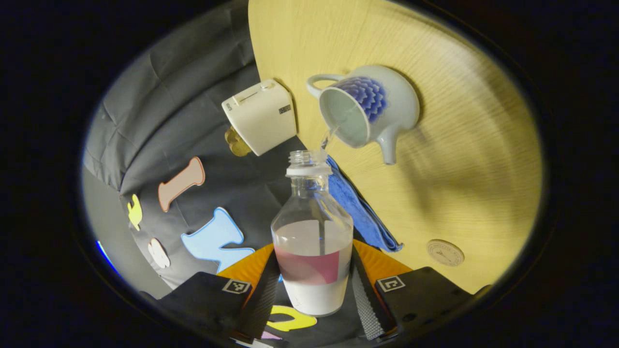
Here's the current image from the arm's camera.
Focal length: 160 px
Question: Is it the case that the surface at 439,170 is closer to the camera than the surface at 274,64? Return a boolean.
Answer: True

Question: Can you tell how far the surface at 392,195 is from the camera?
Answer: Looks like 28cm.

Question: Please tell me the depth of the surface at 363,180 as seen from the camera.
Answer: Looks like 35cm.

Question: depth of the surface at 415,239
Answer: Maybe 28cm.

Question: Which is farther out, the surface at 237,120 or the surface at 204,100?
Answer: The surface at 204,100 is deeper.

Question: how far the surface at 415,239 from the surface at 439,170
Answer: 24cm

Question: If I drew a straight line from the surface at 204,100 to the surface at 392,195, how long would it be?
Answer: Around 65cm.

